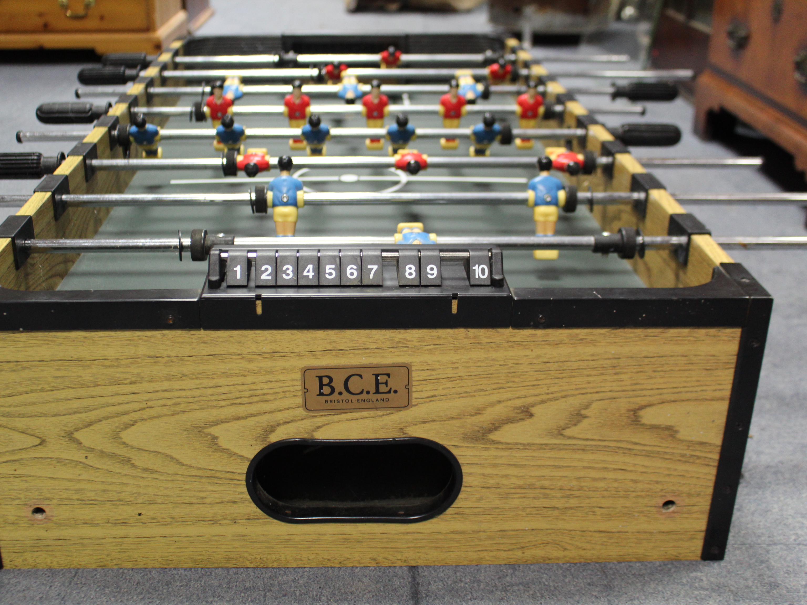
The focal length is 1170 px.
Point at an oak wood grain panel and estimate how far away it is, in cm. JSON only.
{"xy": [238, 395], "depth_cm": 96.4}
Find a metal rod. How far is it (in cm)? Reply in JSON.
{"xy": [249, 196], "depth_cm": 114.6}
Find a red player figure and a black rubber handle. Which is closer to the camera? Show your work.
Red player figure: at (297, 111), depth ~ 146.0 cm
Black rubber handle: at (15, 165), depth ~ 121.4 cm
Compare the depths: 121.4 < 146.0
Answer: black rubber handle
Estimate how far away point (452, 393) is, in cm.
96.7
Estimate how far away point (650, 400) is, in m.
0.968
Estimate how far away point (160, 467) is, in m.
0.988
